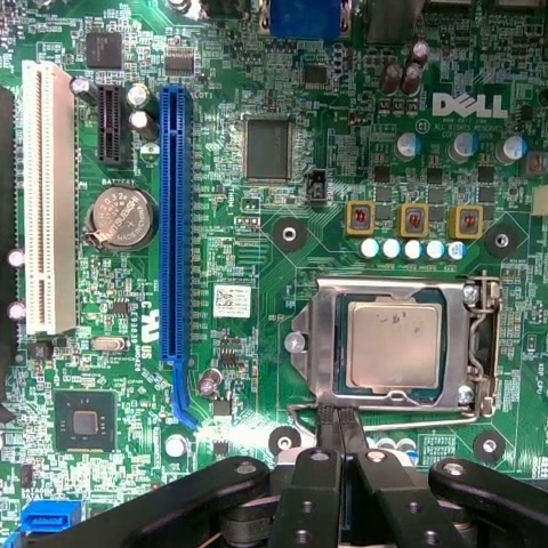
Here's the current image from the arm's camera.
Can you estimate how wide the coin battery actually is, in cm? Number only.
2.3
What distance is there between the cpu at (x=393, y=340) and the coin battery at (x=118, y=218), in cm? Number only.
10.3
